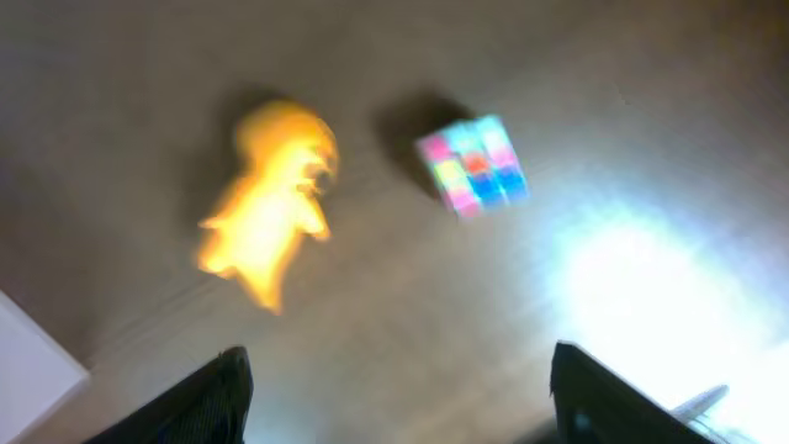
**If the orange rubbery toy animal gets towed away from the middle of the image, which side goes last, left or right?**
right

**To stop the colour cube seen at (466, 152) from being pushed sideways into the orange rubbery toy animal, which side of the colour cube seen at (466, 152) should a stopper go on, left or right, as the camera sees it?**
left

